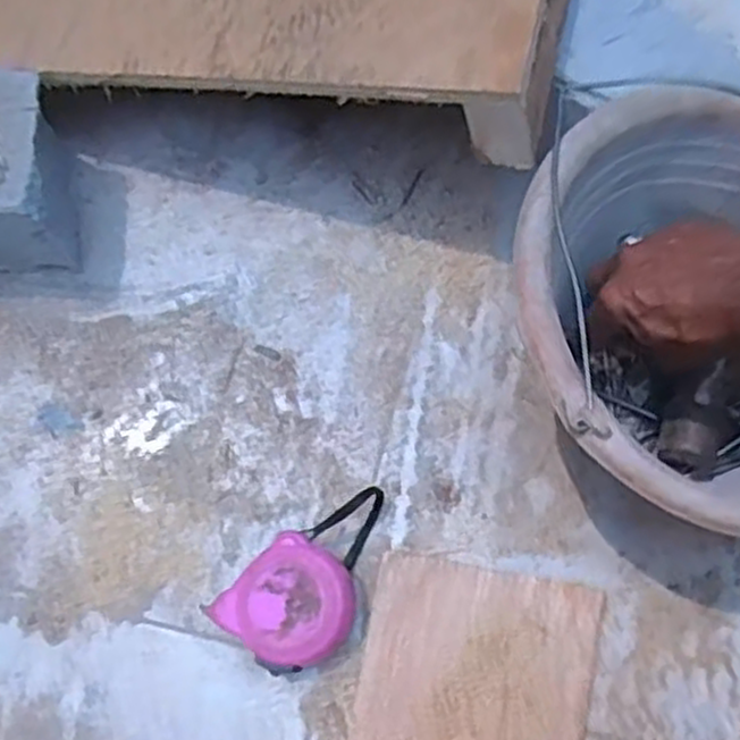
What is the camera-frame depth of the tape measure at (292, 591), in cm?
58.1
